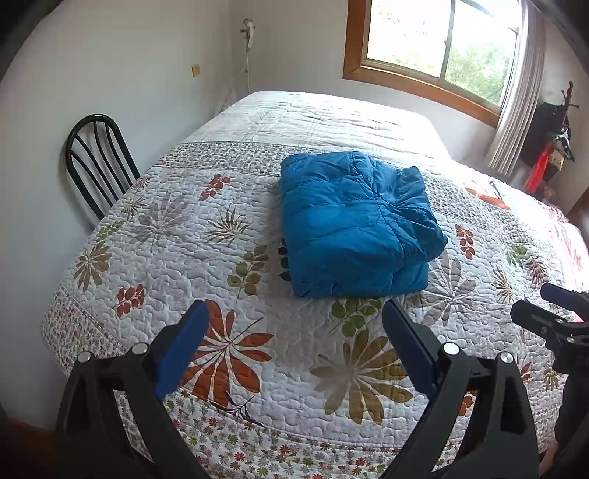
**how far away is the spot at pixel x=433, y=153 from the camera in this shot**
about 64.9 centimetres

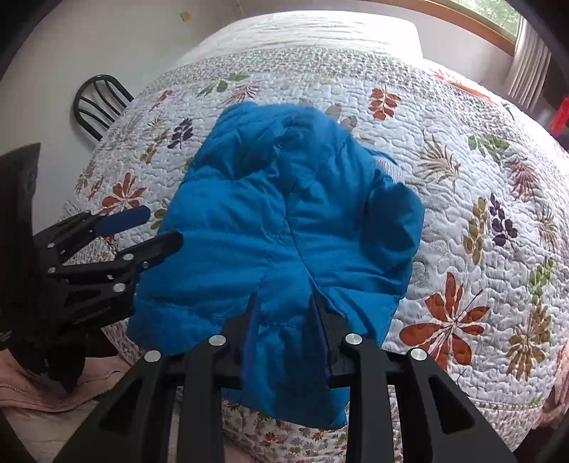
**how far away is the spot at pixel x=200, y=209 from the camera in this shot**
about 17.4 centimetres

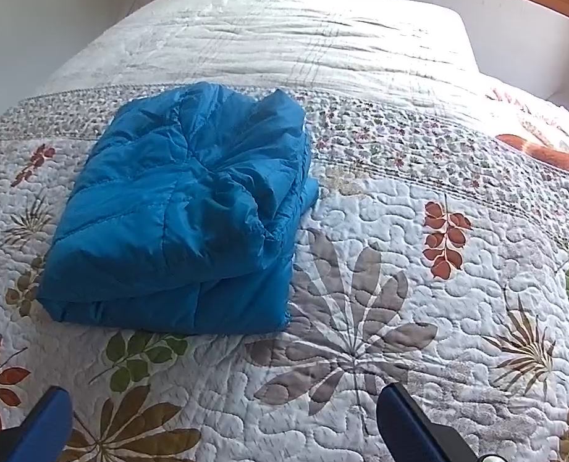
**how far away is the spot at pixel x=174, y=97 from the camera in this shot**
about 38.5 centimetres

